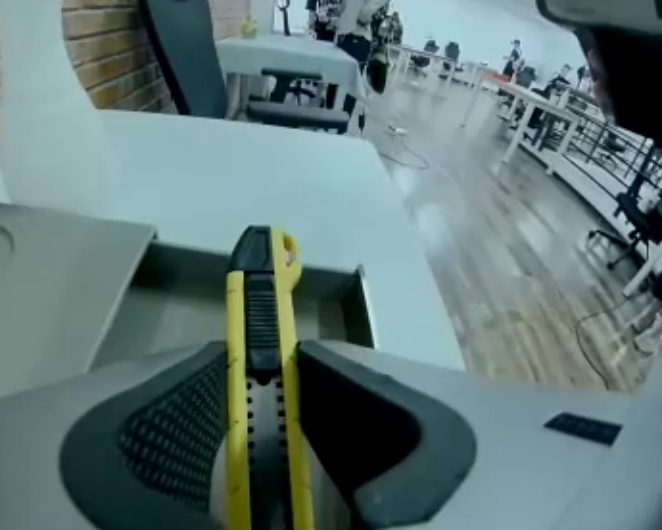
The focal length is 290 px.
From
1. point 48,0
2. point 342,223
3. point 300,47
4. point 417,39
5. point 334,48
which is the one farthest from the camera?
point 417,39

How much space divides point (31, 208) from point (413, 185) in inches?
81.57

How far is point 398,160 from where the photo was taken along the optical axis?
221.6 centimetres

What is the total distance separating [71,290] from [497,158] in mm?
3466

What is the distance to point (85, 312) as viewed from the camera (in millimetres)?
113

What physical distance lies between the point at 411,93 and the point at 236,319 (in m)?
5.122

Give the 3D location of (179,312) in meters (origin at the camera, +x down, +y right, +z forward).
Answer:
(0.034, -0.096, 0.174)

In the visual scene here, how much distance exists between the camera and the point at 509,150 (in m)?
2.737

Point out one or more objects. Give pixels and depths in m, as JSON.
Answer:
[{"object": "utility knife", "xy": [258, 290], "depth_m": 0.118}, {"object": "box", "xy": [334, 302], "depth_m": 0.217}]

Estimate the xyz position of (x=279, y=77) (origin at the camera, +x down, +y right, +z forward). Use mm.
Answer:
(-692, -166, 923)

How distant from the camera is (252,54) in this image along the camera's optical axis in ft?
3.793

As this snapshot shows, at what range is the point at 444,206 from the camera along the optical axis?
1.864 m

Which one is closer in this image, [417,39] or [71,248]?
[71,248]

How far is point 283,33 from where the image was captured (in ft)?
7.113

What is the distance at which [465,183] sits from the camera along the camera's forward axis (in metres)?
2.195

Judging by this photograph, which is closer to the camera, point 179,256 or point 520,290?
point 179,256

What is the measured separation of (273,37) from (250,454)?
7.177 feet

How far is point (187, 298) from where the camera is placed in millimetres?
182
